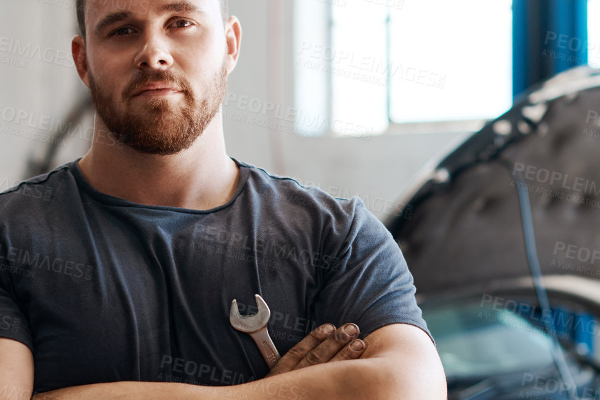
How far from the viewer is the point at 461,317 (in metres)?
2.80

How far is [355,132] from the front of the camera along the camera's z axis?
5501 millimetres

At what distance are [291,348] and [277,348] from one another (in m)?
0.03

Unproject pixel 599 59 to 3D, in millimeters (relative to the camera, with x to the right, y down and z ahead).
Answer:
(1473, -686, 4616)

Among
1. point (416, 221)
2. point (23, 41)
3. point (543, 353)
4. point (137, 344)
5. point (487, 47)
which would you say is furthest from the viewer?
point (23, 41)

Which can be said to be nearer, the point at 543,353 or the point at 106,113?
the point at 106,113

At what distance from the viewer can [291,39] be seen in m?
5.53

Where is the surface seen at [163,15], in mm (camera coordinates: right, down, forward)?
(-187, -252, 1266)

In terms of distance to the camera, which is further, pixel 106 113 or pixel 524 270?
pixel 524 270

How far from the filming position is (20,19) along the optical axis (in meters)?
6.06

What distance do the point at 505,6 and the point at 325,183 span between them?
1375mm

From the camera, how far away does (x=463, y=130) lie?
4986 millimetres

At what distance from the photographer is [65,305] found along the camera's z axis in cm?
117

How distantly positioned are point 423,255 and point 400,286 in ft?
3.45

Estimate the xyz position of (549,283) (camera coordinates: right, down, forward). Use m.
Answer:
(0.70, 0.24, 2.59)

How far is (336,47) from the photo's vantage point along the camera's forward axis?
5596mm

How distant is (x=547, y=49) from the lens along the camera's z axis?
4.57m

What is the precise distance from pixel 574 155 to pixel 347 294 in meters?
1.44

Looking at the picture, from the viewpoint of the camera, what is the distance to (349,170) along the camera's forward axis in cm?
524

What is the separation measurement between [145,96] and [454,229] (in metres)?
1.29

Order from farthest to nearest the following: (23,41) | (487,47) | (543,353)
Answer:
(23,41) → (487,47) → (543,353)

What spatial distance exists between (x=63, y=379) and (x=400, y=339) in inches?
17.5

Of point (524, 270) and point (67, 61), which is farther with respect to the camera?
point (67, 61)
